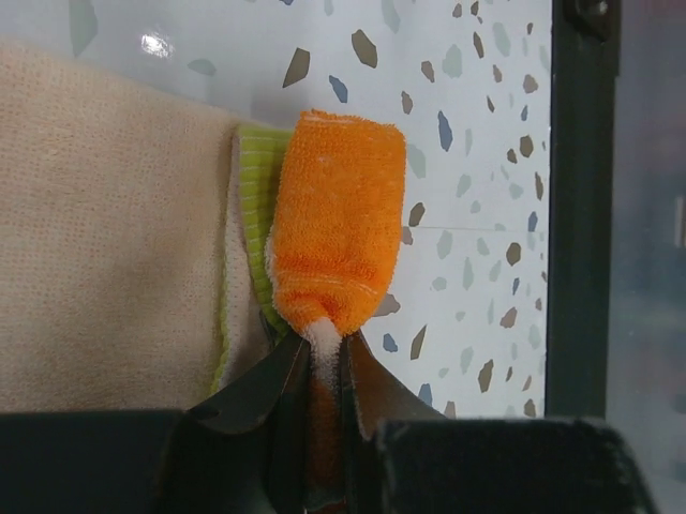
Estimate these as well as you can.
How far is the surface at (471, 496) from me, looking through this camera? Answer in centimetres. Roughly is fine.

3 centimetres

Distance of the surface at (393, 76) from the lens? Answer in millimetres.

184 millimetres

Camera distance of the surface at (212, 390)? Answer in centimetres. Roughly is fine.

12 centimetres

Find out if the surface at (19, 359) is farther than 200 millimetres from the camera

no

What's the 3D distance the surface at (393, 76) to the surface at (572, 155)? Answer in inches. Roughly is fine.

8 inches

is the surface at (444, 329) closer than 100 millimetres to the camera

no

